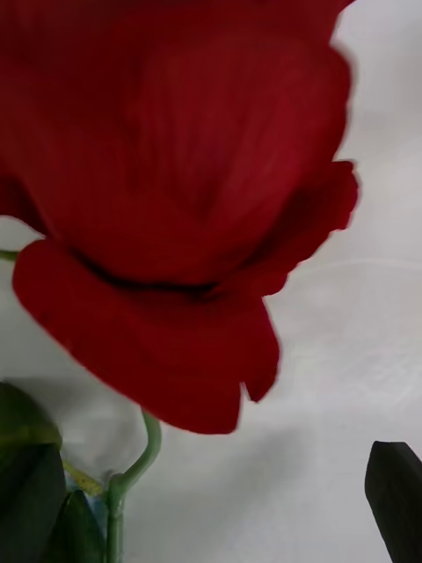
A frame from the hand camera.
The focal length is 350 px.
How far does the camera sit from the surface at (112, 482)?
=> 12.1 centimetres
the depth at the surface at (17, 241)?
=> 10.1 centimetres
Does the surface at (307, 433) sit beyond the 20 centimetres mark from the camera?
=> no
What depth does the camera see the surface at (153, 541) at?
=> 12.9 centimetres
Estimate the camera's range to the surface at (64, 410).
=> 11.4 centimetres
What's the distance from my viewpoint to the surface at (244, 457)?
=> 12.6 centimetres
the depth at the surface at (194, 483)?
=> 12.6 centimetres
